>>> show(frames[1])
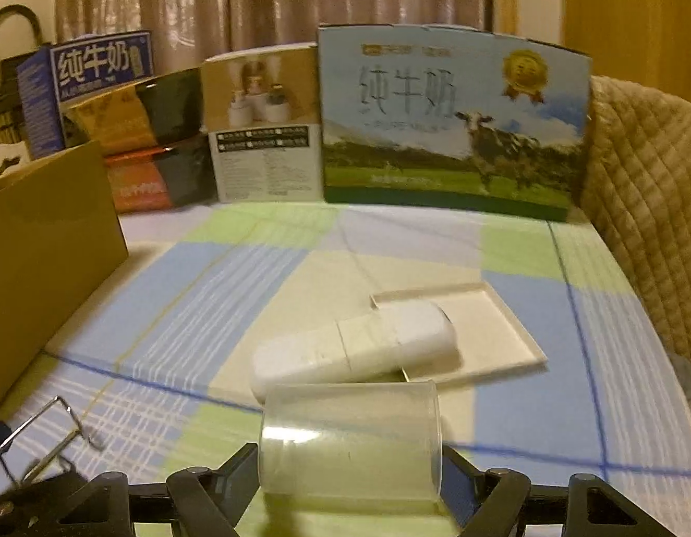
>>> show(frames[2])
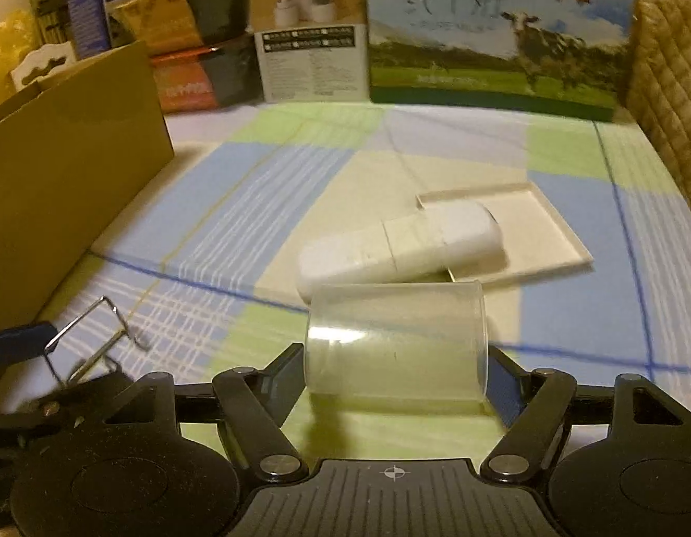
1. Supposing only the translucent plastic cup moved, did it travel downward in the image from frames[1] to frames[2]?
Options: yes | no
no
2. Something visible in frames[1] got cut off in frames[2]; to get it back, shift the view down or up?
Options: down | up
up
